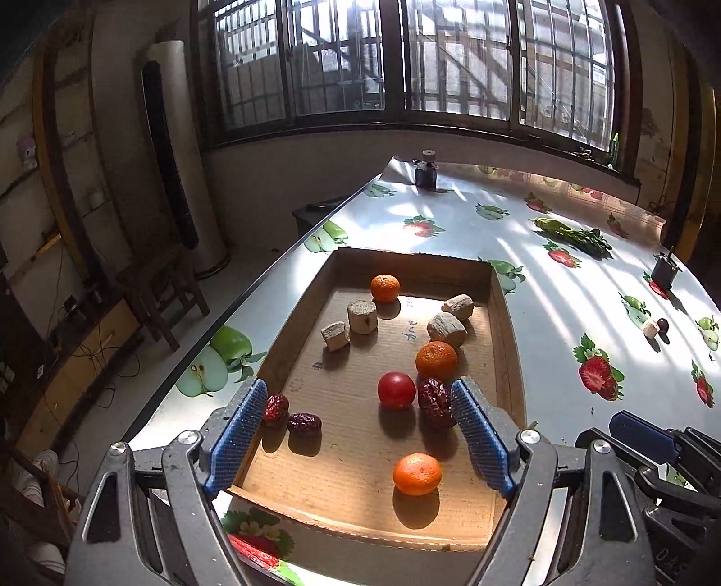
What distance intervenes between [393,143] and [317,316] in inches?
48.20

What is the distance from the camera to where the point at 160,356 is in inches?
48.29

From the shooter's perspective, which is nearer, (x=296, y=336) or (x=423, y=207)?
(x=296, y=336)

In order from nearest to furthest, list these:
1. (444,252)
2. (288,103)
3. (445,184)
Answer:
(444,252) → (445,184) → (288,103)

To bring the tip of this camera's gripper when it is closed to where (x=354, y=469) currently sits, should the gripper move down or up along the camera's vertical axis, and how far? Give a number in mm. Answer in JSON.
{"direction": "down", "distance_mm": 88}

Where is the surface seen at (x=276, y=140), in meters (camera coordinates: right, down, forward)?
(-0.490, -0.957, 1.369)

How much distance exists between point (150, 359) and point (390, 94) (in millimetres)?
1955

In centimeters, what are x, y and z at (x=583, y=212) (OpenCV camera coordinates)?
(59.9, -24.6, 53.1)

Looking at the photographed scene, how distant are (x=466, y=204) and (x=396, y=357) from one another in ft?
1.504

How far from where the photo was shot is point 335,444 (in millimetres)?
197

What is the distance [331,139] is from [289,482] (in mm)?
1499

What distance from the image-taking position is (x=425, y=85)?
1.079 m

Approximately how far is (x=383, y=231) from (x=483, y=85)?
123.8cm

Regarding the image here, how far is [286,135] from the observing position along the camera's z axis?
133.7cm

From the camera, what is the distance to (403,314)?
30.2 centimetres

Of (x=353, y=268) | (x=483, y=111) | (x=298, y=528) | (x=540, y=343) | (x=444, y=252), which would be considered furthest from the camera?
(x=483, y=111)

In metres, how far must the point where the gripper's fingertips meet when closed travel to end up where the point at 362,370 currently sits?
0.123

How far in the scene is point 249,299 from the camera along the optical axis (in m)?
0.303

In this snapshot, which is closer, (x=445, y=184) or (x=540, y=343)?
(x=540, y=343)

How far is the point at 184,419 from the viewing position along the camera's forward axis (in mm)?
199

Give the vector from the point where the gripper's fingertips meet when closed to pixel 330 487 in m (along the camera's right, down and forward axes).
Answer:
(-0.021, 0.099, 0.040)

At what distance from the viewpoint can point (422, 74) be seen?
1.037m

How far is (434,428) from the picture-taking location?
0.658 ft

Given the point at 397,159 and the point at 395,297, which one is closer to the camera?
the point at 395,297

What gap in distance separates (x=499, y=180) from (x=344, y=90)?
1.176m

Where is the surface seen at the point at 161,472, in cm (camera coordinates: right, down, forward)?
(-5.8, 5.0, 5.5)

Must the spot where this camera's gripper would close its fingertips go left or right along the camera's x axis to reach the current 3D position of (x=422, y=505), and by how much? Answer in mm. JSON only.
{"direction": "right", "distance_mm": 44}
